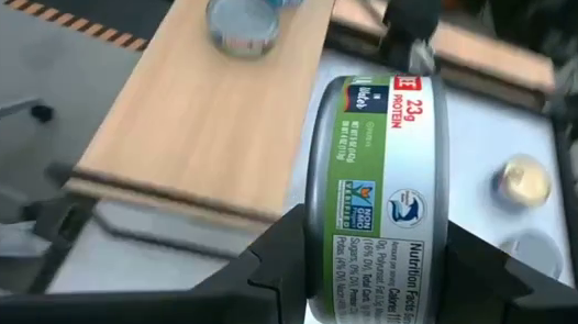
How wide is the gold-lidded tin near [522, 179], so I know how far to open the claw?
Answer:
Approximately 88 millimetres.
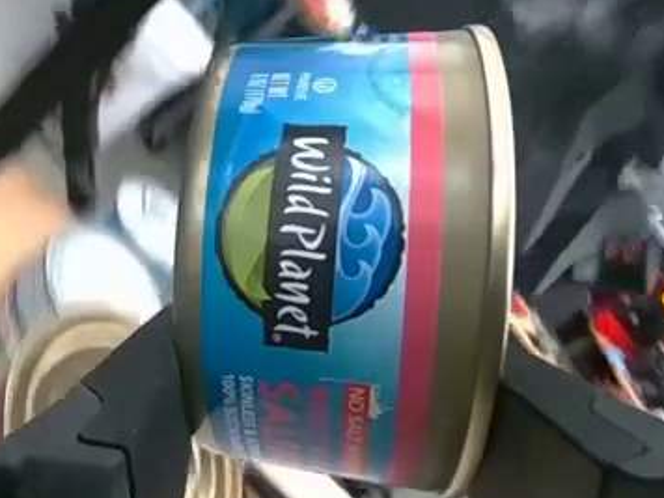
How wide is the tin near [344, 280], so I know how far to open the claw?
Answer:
Approximately 45 millimetres.
